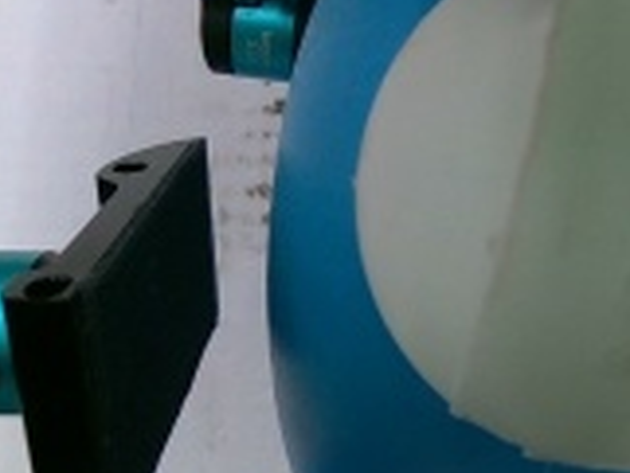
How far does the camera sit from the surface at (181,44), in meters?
0.36 meters, roughly.
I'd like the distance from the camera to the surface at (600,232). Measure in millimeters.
Approximately 60 millimeters.
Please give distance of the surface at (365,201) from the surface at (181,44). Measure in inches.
~12 inches
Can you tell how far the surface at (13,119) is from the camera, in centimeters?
Roughly 36 centimeters.
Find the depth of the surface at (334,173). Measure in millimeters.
Looks like 84 millimeters.
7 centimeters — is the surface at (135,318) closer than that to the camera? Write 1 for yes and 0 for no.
0
